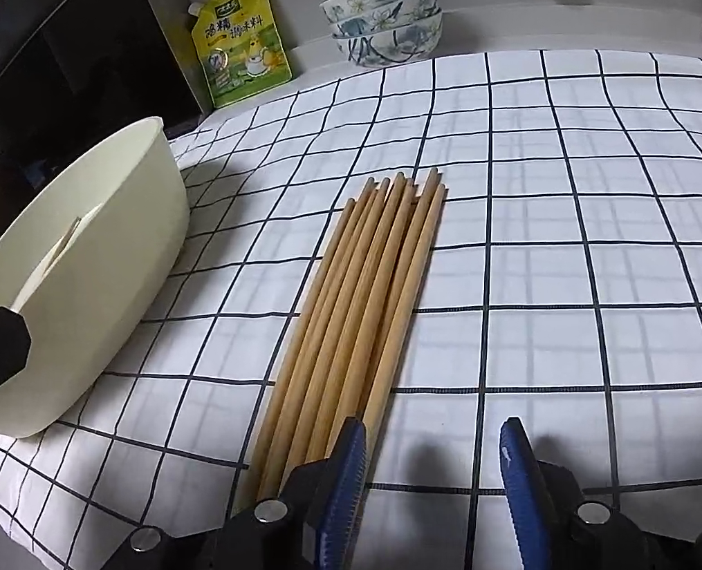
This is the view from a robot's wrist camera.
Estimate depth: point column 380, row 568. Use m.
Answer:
0.115 m
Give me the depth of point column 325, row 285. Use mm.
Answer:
211 mm
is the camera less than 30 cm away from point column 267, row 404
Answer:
yep
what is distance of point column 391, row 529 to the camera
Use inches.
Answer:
4.9 in
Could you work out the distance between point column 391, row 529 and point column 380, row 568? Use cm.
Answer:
1.4 cm
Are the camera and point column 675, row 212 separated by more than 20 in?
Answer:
nope
